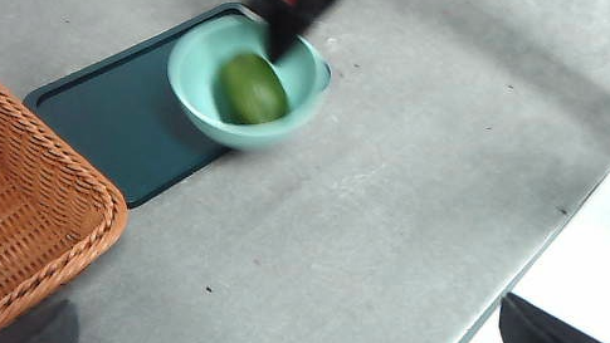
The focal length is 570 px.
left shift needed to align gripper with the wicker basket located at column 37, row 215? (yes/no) yes
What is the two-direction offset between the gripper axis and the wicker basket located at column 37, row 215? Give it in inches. left 7.9in; down 4.6in
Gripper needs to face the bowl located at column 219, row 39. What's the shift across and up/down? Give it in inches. left 2.6in; up 0.2in
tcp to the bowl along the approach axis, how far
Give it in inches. 16.8in
